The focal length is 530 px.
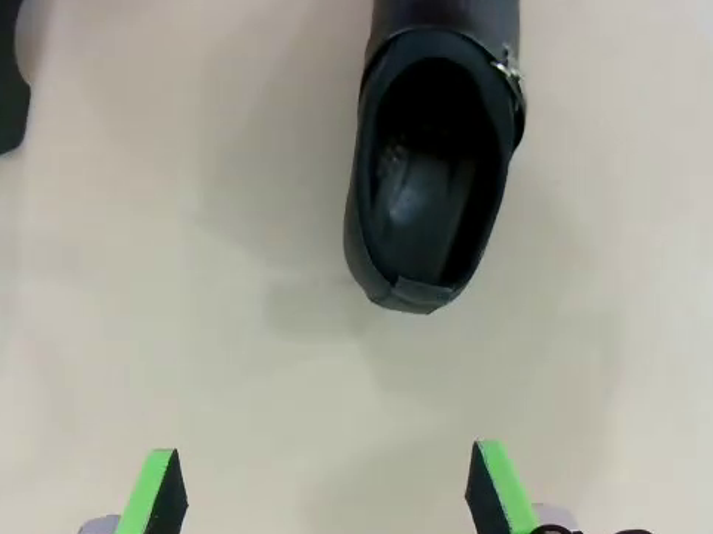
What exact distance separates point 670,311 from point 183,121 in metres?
0.35

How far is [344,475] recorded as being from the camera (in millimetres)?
344

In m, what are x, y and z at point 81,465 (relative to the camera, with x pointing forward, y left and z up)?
(0.338, 0.201, -0.144)

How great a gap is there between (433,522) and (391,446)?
7.3 centimetres

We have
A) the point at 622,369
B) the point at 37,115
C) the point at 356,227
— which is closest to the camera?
the point at 356,227

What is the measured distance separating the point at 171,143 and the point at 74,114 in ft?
0.24

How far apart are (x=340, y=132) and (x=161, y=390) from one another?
0.20 meters

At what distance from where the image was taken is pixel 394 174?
0.24 meters

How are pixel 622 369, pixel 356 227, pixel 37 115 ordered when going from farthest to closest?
pixel 622 369 > pixel 37 115 > pixel 356 227

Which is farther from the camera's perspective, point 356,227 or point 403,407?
point 403,407

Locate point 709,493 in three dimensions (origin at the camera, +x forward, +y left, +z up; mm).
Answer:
(361, -309, -186)

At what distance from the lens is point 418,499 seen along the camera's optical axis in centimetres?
34.9

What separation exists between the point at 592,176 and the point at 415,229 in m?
0.15

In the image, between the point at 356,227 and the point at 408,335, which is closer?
the point at 356,227

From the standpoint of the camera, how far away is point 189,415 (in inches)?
13.17

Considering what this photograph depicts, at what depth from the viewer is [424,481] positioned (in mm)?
347

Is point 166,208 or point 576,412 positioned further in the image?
point 576,412

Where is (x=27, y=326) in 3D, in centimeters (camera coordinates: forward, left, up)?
(32.1, 22.8, -3.9)

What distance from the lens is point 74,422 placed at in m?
0.33

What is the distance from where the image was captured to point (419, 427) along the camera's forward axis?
34.1 centimetres

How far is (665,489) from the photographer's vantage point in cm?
35.7

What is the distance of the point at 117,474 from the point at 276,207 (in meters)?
0.22

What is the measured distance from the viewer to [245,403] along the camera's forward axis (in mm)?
334
